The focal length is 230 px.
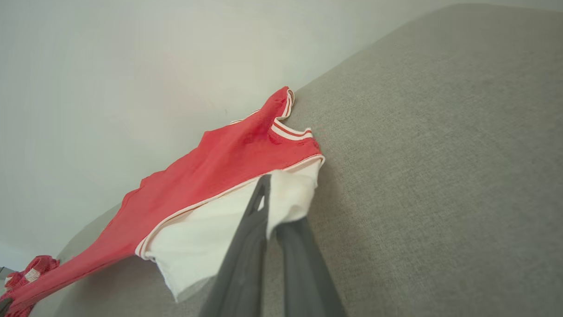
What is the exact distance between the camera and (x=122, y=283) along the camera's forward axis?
26.9 cm

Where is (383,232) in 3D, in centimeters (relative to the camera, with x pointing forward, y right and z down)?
(14.9, 6.9, 5.0)

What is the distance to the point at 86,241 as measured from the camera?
48.7 cm

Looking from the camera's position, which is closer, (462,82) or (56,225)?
(462,82)

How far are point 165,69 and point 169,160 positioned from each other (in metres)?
0.251

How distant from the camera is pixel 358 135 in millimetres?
224

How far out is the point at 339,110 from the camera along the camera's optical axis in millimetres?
274

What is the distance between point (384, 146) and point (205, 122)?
50.7cm

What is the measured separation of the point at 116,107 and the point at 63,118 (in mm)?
155

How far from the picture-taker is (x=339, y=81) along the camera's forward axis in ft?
1.109

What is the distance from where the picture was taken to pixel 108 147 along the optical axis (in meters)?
0.629

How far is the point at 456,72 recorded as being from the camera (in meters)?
0.218

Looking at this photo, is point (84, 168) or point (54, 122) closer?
point (54, 122)

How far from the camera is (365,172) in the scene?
18.9 centimetres

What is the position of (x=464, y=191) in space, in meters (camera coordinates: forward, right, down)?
(0.140, 0.117, 0.021)

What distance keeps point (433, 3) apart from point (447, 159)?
0.496 m
